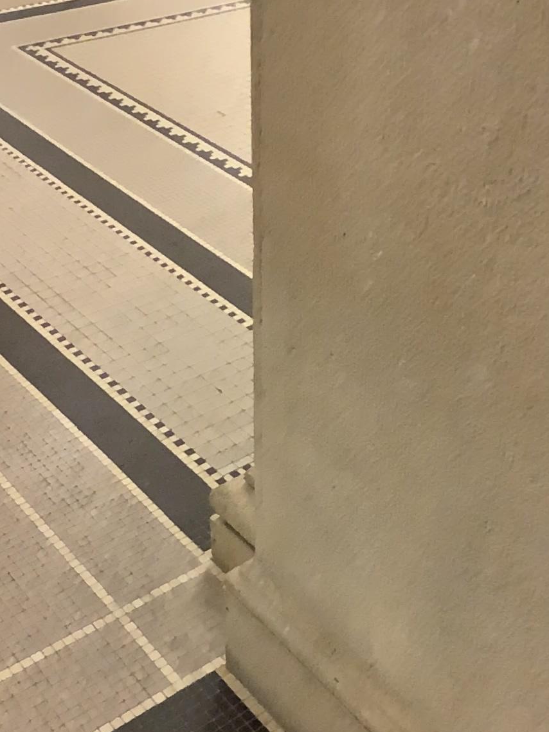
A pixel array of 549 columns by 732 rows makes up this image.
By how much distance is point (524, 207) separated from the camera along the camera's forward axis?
893mm

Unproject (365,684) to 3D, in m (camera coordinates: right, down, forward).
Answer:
(0.13, 0.44, 1.40)

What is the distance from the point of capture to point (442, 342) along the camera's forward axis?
3.43 feet

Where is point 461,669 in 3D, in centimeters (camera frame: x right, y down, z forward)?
(23, 37, 122)

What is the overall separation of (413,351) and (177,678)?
2.90 feet

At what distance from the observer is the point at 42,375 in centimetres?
244

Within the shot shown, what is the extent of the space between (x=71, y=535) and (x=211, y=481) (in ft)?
0.97

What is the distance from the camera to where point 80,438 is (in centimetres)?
225

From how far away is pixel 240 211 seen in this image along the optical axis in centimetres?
313

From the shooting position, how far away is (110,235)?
119 inches

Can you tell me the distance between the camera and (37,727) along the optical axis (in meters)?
1.63

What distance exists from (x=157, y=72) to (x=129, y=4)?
3.22ft

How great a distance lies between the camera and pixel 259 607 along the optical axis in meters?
1.58

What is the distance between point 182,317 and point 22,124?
144 cm

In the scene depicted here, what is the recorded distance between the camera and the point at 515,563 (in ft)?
3.51

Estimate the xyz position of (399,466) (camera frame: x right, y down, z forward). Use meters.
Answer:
(0.15, 0.12, 1.18)
